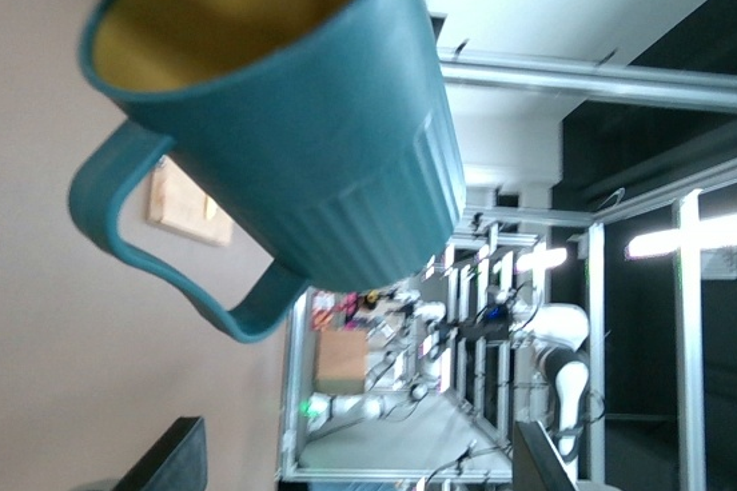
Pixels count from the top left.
can u tell if the handle at column 128, row 155 is left or right of gripper
=> left
how far away is the handle at column 128, row 155 from the camera in this shot
Roughly is fine.
=> 12 centimetres
